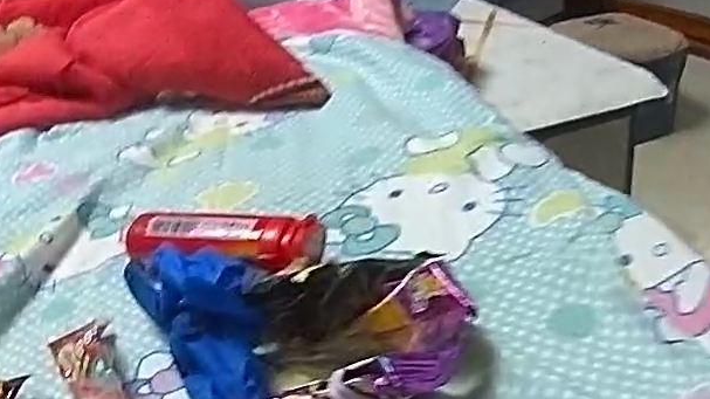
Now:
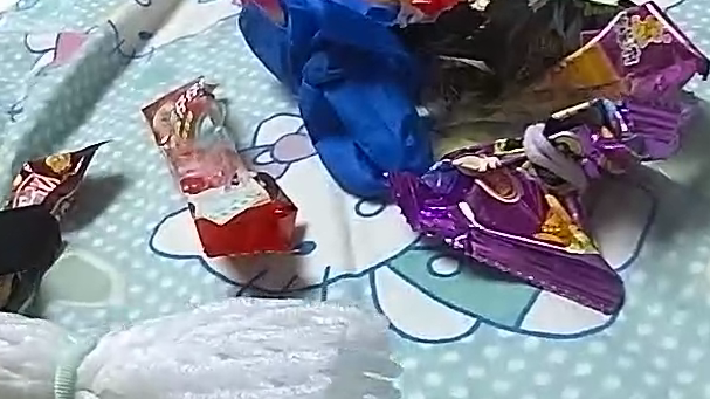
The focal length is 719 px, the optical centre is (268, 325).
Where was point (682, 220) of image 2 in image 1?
out of view
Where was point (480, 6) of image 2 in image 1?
[300, 279]
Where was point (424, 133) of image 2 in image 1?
[263, 372]
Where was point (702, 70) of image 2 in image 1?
[471, 312]
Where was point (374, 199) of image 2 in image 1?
out of view
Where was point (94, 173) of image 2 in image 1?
out of view
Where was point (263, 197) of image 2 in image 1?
out of view
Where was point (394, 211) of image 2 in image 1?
out of view
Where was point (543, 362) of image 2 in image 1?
out of view
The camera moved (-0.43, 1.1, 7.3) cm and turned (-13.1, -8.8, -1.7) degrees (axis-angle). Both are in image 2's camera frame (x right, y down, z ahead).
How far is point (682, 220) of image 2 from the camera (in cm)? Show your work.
Match in image 1: out of view, so can't triangulate
Estimated depth ≈ 16.1 cm
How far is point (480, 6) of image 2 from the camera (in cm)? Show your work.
Match in image 1: (300, 279)
Lens distortion: too large to triangulate
Estimated depth ≈ 17.3 cm
